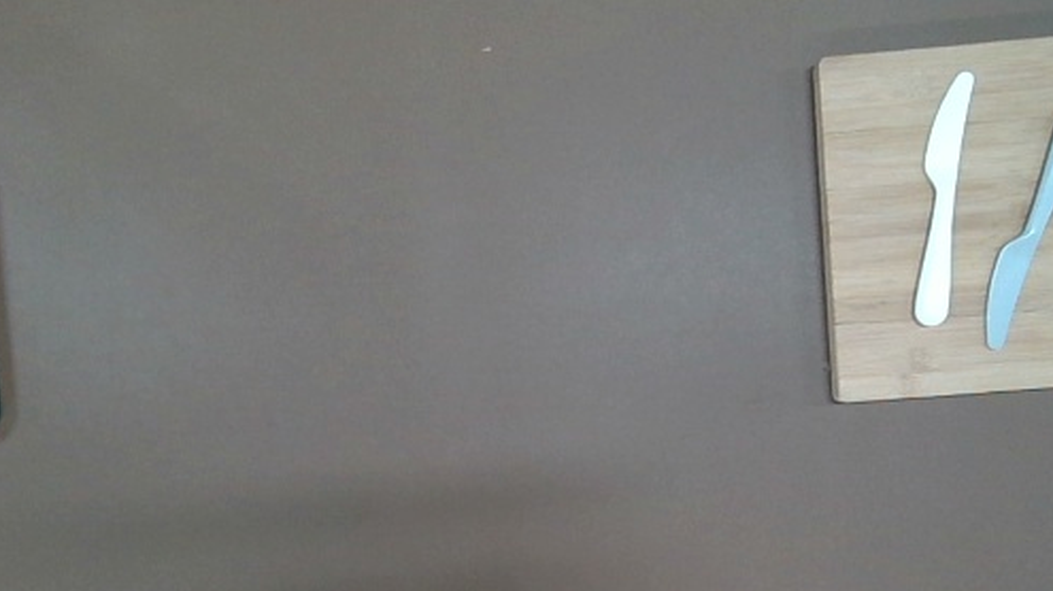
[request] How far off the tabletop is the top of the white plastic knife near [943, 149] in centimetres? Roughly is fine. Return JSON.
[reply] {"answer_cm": 2}
